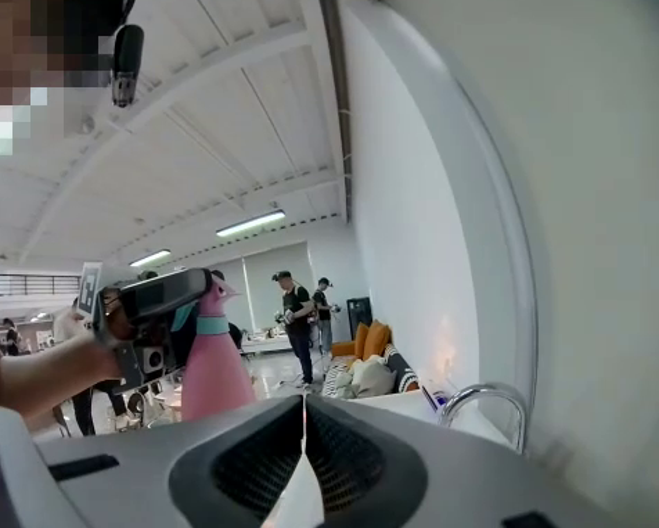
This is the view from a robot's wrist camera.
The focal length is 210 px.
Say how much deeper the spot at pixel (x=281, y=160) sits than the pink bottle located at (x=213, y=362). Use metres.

2.13

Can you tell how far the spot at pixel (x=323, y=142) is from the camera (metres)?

2.15

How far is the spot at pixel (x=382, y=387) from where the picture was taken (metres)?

1.14

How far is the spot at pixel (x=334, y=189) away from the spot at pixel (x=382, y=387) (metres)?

2.79

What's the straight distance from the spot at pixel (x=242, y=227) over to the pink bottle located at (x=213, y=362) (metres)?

3.07

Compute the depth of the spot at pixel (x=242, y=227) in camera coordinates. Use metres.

2.93

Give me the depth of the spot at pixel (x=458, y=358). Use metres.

0.57

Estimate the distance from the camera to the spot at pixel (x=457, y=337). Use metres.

0.58

